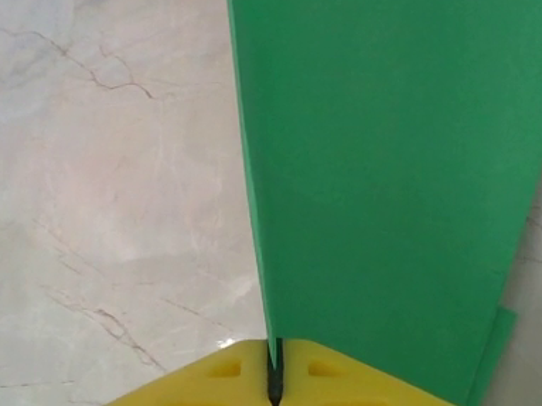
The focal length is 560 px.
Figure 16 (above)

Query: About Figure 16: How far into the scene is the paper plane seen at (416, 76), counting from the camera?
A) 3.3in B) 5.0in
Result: B
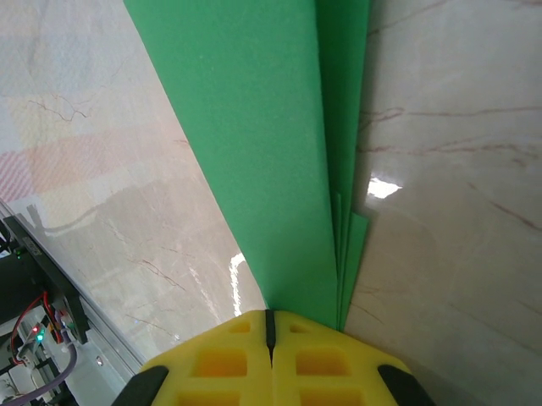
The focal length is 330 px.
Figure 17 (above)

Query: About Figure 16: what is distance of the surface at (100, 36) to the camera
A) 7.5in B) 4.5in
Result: A
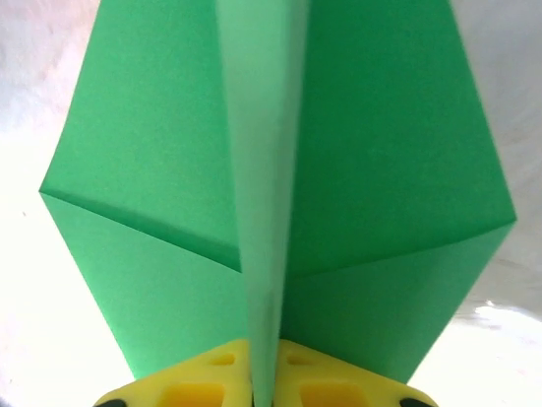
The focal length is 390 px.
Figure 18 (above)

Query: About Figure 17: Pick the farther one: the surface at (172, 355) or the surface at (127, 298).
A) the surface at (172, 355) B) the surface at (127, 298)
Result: B
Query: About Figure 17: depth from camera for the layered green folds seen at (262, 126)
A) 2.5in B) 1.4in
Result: A
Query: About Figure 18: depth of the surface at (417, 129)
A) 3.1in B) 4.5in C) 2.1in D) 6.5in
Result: A
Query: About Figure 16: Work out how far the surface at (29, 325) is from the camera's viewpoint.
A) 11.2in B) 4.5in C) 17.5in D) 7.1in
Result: D
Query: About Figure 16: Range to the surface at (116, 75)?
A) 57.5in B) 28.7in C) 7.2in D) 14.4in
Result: C
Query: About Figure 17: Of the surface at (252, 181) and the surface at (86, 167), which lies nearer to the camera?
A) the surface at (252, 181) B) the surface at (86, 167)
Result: A
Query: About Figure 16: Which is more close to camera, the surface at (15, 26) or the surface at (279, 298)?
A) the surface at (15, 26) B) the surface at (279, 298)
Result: B
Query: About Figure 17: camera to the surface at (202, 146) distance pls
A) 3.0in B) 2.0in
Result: A
